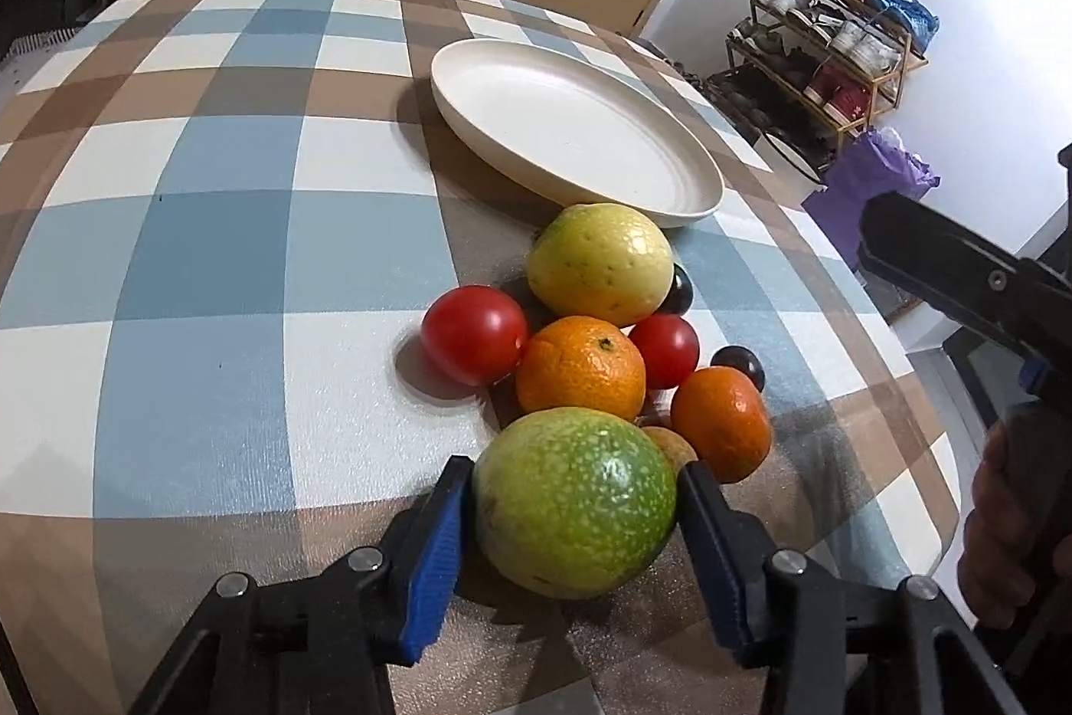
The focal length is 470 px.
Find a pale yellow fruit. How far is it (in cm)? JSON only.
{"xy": [600, 264], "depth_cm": 17.3}
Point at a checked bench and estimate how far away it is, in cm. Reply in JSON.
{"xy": [192, 267], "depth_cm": 13.6}
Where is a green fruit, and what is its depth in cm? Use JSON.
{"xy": [576, 501], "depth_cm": 9.5}
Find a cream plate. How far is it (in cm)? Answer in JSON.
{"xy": [468, 90], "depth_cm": 28.7}
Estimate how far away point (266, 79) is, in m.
0.217
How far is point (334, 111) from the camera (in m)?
0.225
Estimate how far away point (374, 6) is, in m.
0.348
